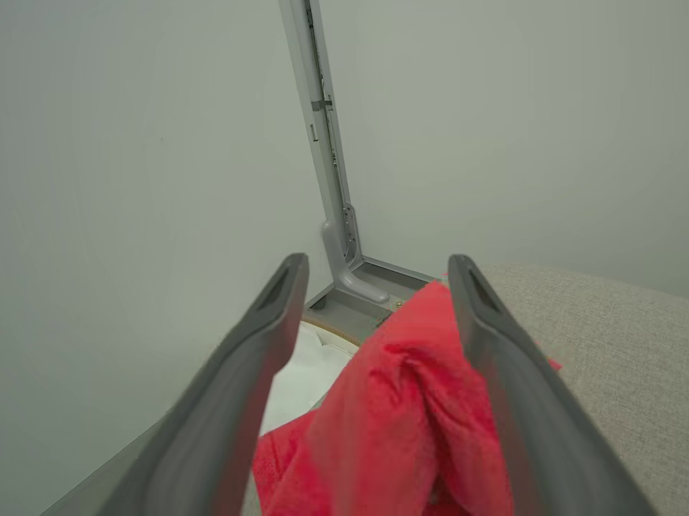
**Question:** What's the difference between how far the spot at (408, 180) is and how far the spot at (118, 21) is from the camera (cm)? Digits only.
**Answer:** 31.2

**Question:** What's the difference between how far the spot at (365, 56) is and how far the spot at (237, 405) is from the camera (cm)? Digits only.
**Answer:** 60.0

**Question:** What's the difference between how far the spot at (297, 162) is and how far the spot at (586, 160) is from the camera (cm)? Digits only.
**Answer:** 19.8

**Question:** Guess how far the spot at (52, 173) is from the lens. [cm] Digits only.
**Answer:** 42.9

